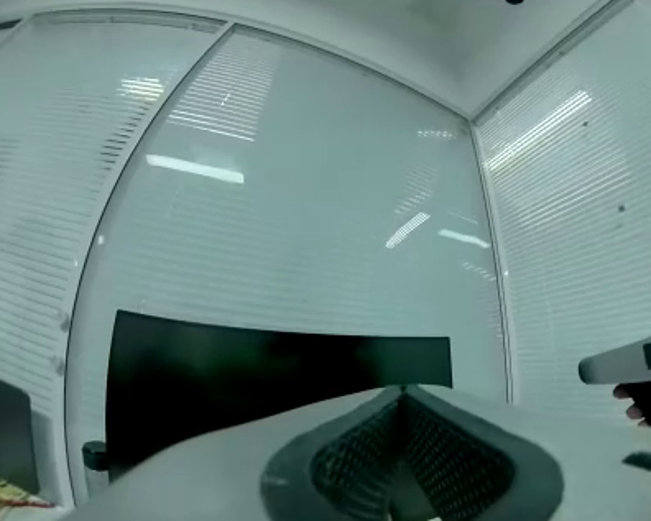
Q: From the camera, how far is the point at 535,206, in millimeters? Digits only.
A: 686
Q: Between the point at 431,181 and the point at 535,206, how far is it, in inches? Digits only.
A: 16.1
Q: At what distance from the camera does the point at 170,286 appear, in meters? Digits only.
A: 0.552
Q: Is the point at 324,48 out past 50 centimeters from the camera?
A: yes
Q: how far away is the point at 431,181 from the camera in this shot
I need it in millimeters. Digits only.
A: 860
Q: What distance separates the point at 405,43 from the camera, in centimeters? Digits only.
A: 117.2
